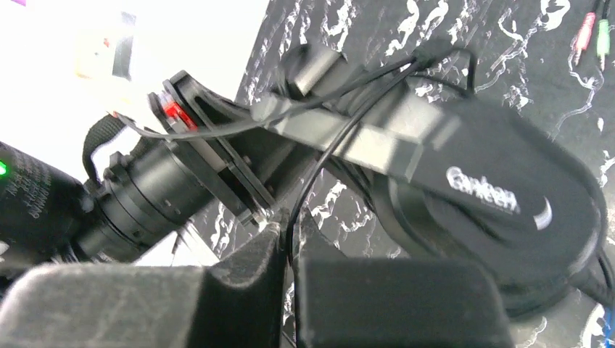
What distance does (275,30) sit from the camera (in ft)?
2.201

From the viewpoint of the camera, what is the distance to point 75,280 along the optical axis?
3.2cm

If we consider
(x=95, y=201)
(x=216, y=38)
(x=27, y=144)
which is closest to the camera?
(x=95, y=201)

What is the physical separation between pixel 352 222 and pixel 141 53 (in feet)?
1.719

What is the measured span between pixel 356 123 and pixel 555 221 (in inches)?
2.90

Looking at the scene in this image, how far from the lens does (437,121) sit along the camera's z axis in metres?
0.107

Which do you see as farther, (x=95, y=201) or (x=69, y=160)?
(x=69, y=160)

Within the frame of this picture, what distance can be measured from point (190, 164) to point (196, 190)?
0.024 meters

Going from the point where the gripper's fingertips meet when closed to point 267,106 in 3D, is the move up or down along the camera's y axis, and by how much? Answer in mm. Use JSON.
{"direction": "up", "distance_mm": 45}

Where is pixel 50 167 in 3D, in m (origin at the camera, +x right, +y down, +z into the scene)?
(-0.135, -0.005, 0.163)

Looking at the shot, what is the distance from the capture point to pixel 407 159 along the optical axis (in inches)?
4.04

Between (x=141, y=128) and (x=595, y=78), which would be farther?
(x=595, y=78)

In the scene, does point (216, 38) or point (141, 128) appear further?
point (216, 38)

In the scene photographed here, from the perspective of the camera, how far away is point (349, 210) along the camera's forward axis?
45.6 centimetres

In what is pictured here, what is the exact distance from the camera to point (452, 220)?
108mm

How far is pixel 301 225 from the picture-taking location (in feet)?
0.383

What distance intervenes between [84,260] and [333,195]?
345 mm

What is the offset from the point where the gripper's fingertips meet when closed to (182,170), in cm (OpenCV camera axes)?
(-6.8, -2.2, 4.1)

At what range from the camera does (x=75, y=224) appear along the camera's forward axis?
173 mm

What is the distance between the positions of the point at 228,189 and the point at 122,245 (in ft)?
0.236

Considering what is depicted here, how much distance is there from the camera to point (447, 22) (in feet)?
1.319

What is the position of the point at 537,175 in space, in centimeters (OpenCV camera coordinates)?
(7.6, -0.1, 10.3)

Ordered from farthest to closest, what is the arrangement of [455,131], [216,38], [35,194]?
[216,38]
[35,194]
[455,131]

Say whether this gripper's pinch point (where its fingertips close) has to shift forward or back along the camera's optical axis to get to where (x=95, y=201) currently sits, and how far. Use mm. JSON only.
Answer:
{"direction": "forward", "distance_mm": 36}

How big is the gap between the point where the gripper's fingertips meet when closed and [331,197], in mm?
339

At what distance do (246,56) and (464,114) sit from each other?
28.40 inches

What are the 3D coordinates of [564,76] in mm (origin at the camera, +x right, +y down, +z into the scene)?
(253, -99, 306)
